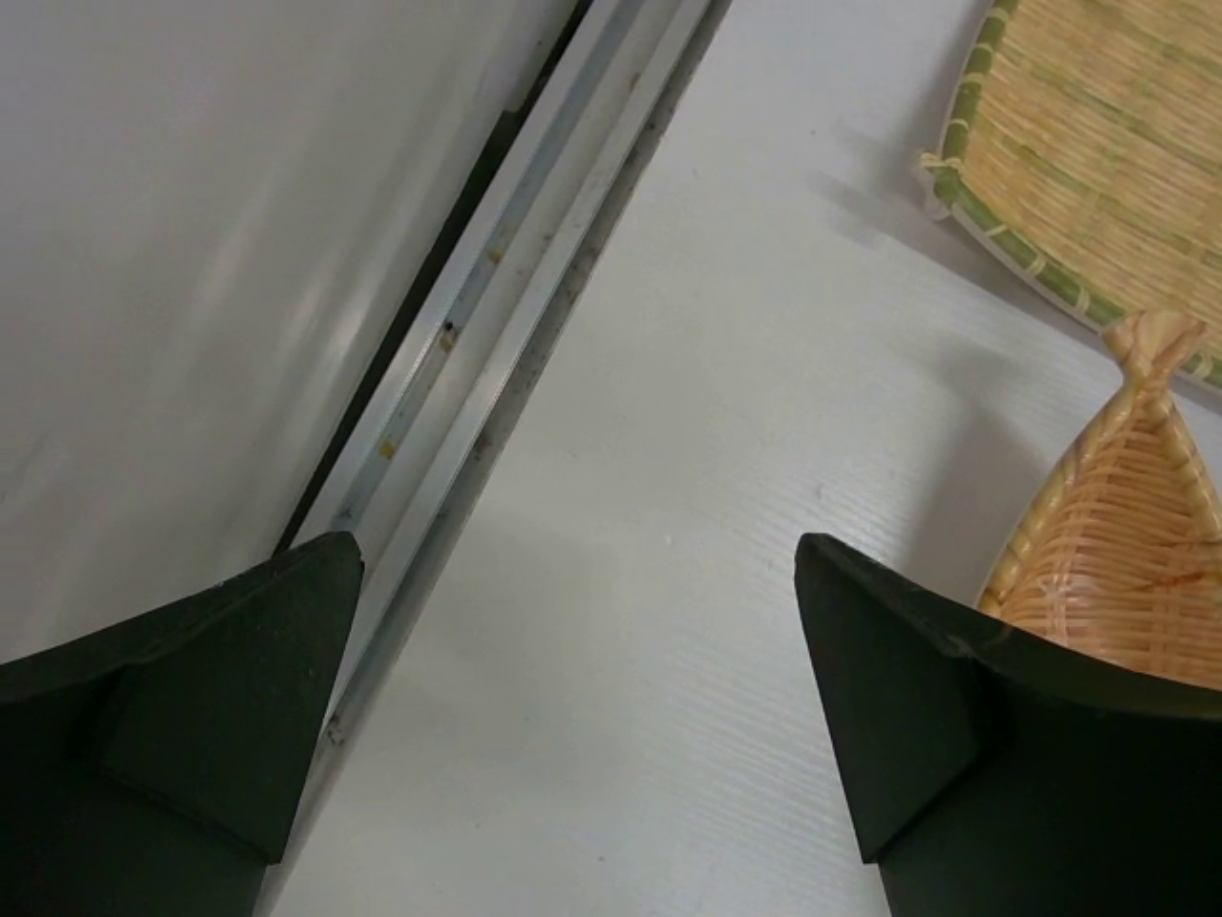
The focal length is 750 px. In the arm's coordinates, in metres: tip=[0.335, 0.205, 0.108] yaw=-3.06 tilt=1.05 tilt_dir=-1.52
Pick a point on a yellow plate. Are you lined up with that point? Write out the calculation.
Yellow plate: at (1108, 144)
Spot straight below the gripper: (583, 564)
Error right in the picture ≈ 0.188 m
Error up in the picture ≈ 0.148 m
Picture right, in the arm's axes = (cos(yaw), sin(yaw)) = (cos(-3.06), sin(-3.06)) = (-0.997, -0.082)
Picture up, in the arm's axes = (-sin(yaw), cos(yaw)) = (0.082, -0.997)
Move = error right * picture right + error up * picture up = 0.188 * (-0.997, -0.082) + 0.148 * (0.082, -0.997) = (-0.175, -0.163) m
Goal = tip + move = (0.335, 0.205) + (-0.175, -0.163) = (0.160, 0.042) m
Distance to move = sqrt((-0.175)^2 + (-0.163)^2) = 0.239 m
Lined up (within 0.02 m)? 0.239 >= 0.02, so no
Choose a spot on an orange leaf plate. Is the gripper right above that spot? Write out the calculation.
Orange leaf plate: at (1127, 554)
Spot straight below the gripper: (583, 564)
Error right in the picture ≈ 0.173 m
Error up in the picture ≈ 0.002 m
Picture right, in the arm's axes = (cos(yaw), sin(yaw)) = (cos(-3.06), sin(-3.06)) = (-0.997, -0.082)
Picture up, in the arm's axes = (-sin(yaw), cos(yaw)) = (0.082, -0.997)
Move = error right * picture right + error up * picture up = 0.173 * (-0.997, -0.082) + 0.002 * (0.082, -0.997) = (-0.172, -0.016) m
Goal = tip + move = (0.335, 0.205) + (-0.172, -0.016) = (0.163, 0.189) m
Distance to move = sqrt((-0.172)^2 + (-0.016)^2) = 0.173 m
Lined up (within 0.02 m)? 0.173 >= 0.02, so no
